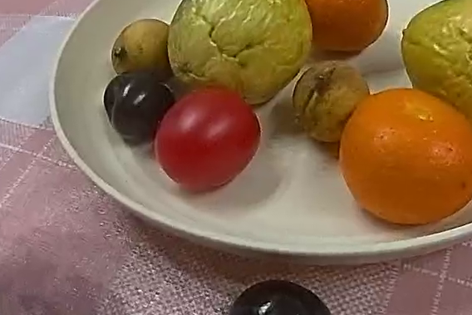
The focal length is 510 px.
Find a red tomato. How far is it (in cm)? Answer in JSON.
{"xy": [208, 135], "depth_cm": 13.9}
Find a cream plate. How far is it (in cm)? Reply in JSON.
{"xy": [291, 206], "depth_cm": 15.2}
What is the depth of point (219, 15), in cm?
14.4
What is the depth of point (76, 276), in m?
0.14
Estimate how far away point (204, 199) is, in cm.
15.4
